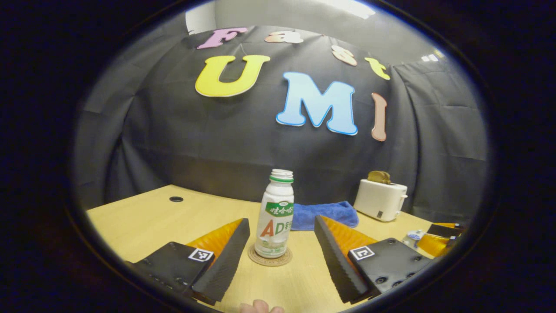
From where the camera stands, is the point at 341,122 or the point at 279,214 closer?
the point at 279,214

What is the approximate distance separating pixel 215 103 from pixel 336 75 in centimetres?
60.6

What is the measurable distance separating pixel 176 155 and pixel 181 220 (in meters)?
0.387

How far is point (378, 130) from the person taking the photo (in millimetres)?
589

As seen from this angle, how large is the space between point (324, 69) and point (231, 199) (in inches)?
32.33

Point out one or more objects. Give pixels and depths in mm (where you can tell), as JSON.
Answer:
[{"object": "round coaster", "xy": [269, 257], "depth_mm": 202}, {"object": "white water bottle", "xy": [275, 217]}]

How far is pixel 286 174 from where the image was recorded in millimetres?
216

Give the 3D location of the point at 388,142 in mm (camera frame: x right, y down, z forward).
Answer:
(618, -106, 594)

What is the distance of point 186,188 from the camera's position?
1.728 feet

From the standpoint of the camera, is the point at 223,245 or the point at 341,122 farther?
the point at 341,122

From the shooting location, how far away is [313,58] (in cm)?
53.3

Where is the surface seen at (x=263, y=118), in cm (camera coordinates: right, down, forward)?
(-6.1, -18.5, 52.8)

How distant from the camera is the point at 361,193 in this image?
1.695ft

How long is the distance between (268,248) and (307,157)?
1.327 ft

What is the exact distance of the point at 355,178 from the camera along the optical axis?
0.554 metres

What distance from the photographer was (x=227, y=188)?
0.530m

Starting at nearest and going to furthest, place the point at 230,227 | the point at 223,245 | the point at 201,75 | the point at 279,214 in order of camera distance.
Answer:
the point at 223,245 < the point at 230,227 < the point at 279,214 < the point at 201,75

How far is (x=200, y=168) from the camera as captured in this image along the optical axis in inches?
20.72
